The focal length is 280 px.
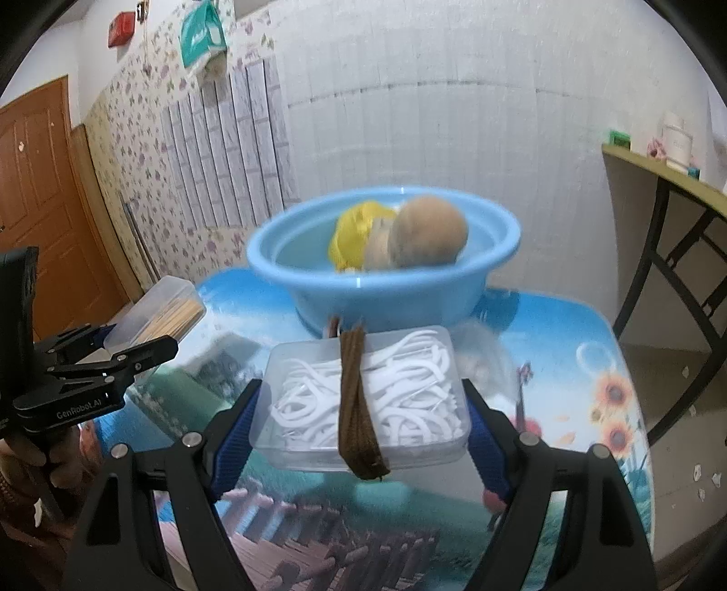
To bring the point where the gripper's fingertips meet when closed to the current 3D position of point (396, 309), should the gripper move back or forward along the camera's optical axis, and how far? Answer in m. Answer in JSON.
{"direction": "forward", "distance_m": 0.059}

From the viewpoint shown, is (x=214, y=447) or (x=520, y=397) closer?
(x=214, y=447)

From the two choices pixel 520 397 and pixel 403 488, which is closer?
pixel 403 488

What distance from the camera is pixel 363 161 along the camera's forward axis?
2.262 feet

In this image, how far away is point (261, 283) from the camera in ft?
1.22

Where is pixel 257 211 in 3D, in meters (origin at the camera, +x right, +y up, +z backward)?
(-0.358, 0.337, -0.904)

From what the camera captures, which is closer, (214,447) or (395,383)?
(214,447)

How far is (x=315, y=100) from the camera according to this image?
0.61 metres

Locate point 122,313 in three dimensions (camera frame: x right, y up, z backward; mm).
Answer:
(-1709, -44, -1486)

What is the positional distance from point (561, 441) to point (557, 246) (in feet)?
2.28

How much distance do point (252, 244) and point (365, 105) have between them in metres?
0.60

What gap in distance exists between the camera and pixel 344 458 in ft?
0.26

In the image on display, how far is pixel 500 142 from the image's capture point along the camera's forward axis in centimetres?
53.5

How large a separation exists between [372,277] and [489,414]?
96 millimetres

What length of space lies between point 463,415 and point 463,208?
277mm

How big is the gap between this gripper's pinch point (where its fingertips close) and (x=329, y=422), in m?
0.04

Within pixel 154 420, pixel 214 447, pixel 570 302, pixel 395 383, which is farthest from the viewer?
pixel 570 302

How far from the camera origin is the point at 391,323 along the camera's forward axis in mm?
196

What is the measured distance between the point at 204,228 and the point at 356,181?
0.73 metres

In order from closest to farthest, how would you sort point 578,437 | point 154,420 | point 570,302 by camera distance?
point 578,437
point 154,420
point 570,302

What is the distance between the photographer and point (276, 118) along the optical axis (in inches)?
26.31

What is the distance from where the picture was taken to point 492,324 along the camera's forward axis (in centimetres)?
24.7

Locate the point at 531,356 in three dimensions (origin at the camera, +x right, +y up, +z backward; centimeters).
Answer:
(14.9, -4.3, -20.5)

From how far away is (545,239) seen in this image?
0.63 m

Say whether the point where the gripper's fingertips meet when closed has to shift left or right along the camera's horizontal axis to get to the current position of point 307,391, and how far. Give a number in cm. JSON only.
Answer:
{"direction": "left", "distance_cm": 2.1}

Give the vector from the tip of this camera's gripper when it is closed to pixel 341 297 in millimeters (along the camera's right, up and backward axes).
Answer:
(-13, 43, -57)

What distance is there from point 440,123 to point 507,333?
0.58 m
